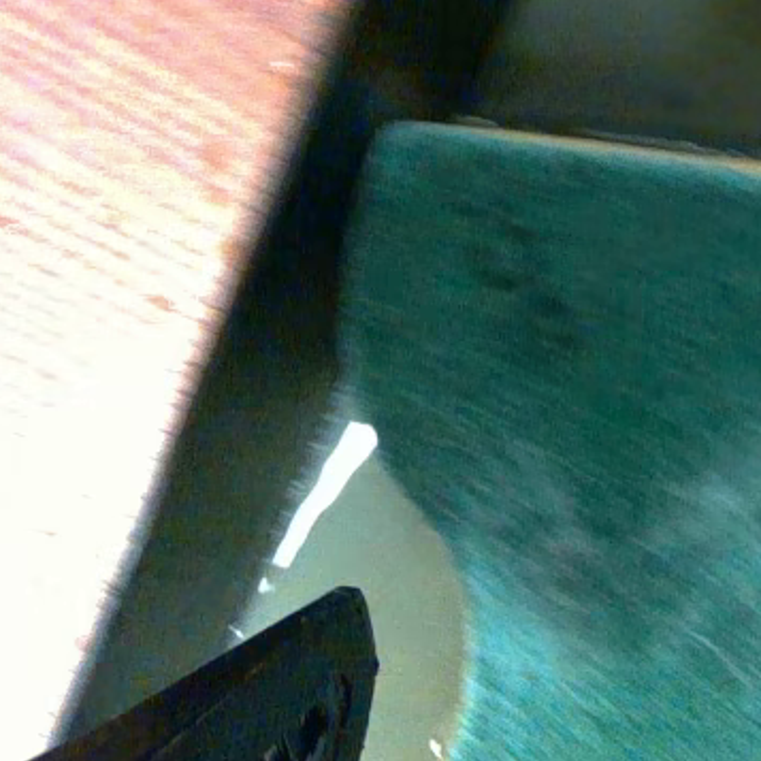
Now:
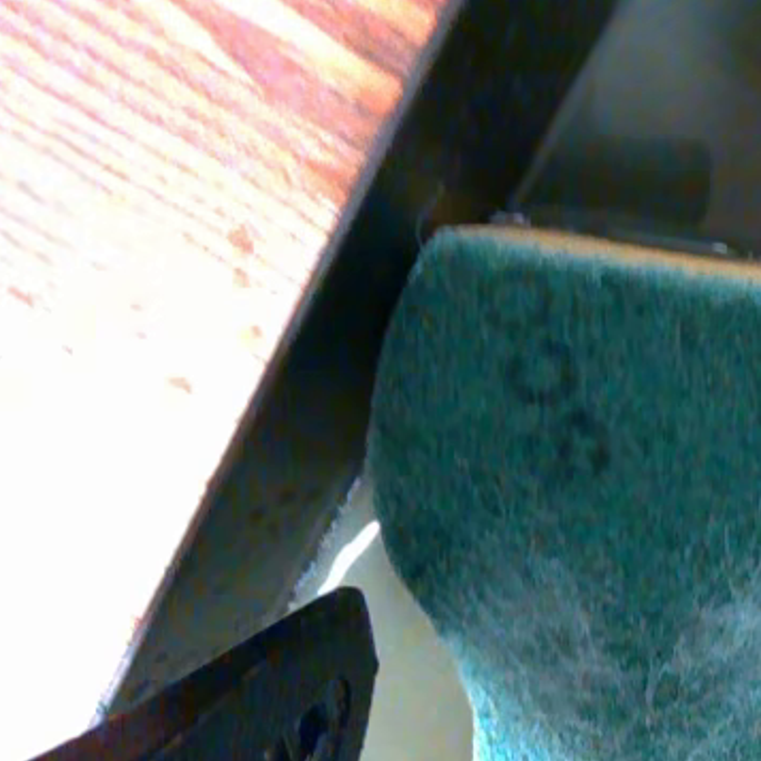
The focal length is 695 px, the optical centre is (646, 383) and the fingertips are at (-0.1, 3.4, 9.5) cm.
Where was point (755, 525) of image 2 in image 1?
[722, 403]
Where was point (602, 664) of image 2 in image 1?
[580, 541]
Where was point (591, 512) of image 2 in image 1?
[563, 394]
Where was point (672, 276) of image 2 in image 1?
[635, 161]
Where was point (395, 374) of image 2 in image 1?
[364, 265]
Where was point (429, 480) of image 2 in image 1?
[405, 370]
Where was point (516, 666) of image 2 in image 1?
[500, 548]
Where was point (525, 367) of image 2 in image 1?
[491, 252]
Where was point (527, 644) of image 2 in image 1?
[508, 526]
